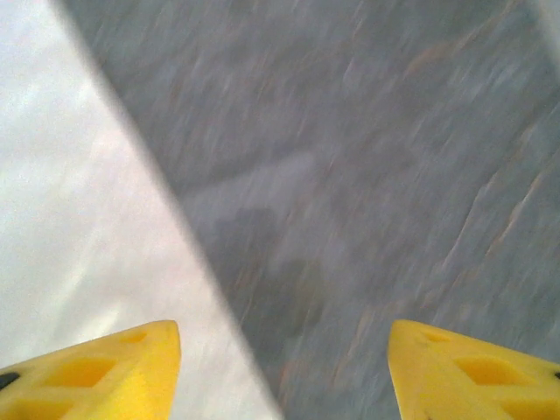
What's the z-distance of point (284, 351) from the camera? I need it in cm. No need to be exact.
Its depth is about 17 cm.
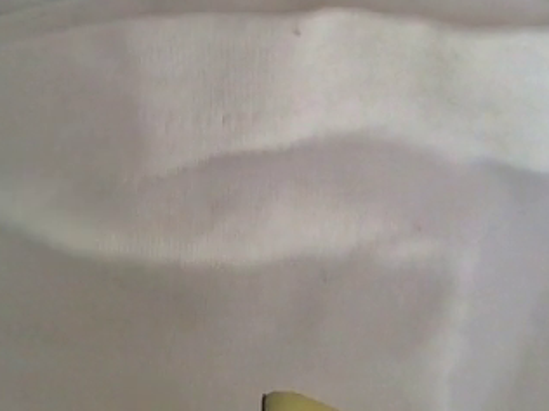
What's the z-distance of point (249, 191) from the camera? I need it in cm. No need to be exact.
Its depth is about 11 cm.
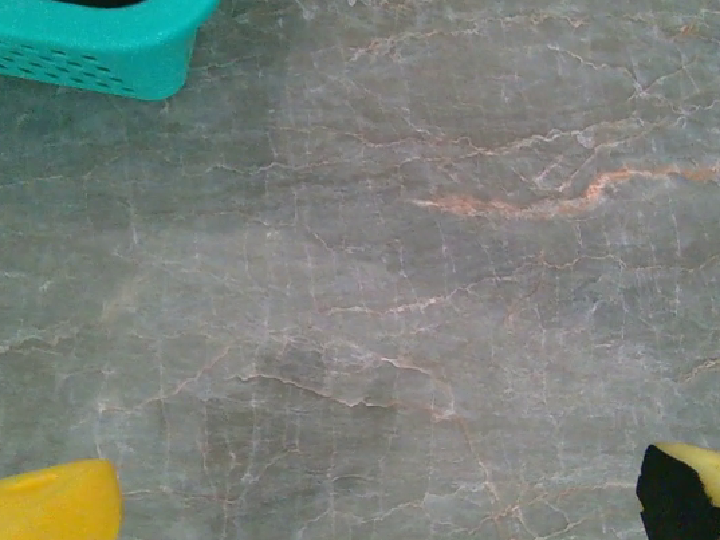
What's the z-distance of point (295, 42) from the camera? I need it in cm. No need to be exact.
Its depth is about 27 cm.
